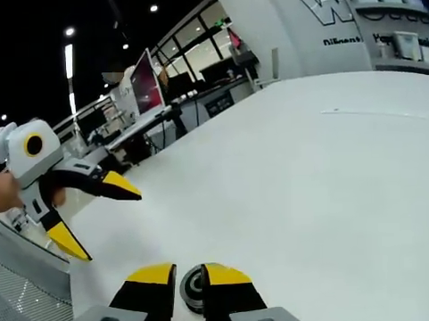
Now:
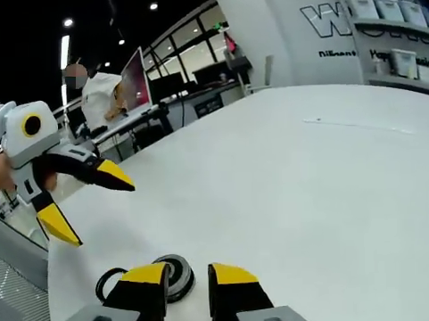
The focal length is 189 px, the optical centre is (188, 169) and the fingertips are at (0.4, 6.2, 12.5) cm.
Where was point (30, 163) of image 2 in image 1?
[37, 182]
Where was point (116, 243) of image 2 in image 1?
[127, 255]
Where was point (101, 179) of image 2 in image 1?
[108, 191]
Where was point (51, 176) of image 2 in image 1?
[58, 191]
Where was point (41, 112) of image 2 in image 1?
[42, 131]
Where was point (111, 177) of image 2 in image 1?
[118, 188]
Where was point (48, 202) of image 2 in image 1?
[56, 221]
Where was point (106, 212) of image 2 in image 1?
[119, 222]
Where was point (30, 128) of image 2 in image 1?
[32, 148]
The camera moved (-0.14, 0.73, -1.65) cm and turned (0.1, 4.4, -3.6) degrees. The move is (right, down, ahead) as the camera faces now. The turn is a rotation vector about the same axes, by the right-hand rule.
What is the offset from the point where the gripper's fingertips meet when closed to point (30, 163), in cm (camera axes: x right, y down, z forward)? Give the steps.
Match in image 1: (37, 182)
Lens distortion: too large to triangulate
Estimated depth ≈ 16.9 cm
Right of the camera ≈ -19.0 cm
Down from the camera ≈ -0.7 cm
Offset = (right, down, depth) - fingertips = (-19.0, -0.7, 16.9) - (0.4, 6.2, 12.5) = (-19.4, -6.9, 4.4) cm
Between the fingers? no
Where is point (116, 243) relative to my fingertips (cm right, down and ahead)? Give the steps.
Match in image 1: (127, 255)
Lens distortion: too large to triangulate
Estimated depth ≈ 22.5 cm
Right of the camera ≈ -9.6 cm
Down from the camera ≈ 9.9 cm
Offset = (right, down, depth) - fingertips = (-9.6, 9.9, 22.5) - (0.4, 6.2, 12.5) = (-10.0, 3.7, 10.0) cm
Between the fingers? no
